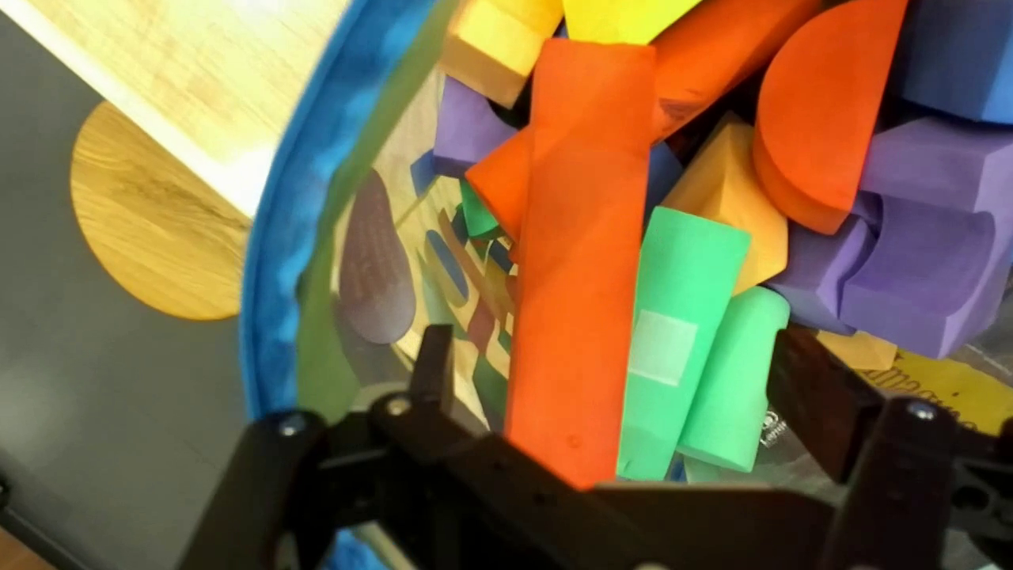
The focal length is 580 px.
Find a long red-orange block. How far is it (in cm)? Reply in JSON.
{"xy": [582, 252], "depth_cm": 18.5}
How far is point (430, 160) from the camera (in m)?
0.27
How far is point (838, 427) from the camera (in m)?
0.13
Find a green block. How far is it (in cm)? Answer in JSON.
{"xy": [684, 317], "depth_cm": 21.8}
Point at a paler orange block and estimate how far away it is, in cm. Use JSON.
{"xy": [731, 203], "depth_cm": 22.2}
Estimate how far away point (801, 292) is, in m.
0.24
